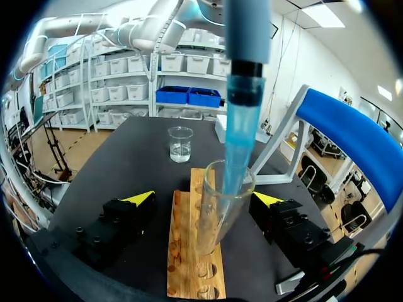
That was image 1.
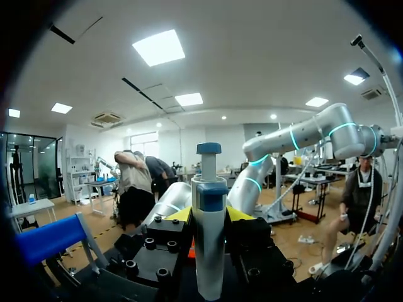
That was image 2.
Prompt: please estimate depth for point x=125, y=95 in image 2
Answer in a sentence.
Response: The image puts point x=125, y=95 in image 2 at a depth of 89.0 inches.

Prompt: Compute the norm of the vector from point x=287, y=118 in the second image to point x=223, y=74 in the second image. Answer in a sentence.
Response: The actual distance between point x=287, y=118 in the second image and point x=223, y=74 in the second image is close to 145.3 inches.

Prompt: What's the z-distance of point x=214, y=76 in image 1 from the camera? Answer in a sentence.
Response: Point x=214, y=76 in image 1 lies at roughly 58.0 inches from the camera.

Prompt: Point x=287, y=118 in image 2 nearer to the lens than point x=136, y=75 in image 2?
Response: no

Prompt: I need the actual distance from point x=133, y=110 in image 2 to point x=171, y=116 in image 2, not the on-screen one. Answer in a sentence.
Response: The estimated distance from point x=171, y=116 in image 2 to point x=133, y=110 in image 2 is 47.9 inches.

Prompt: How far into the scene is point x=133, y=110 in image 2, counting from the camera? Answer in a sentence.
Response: The distance between the lens and point x=133, y=110 in image 2 is 125.9 inches.

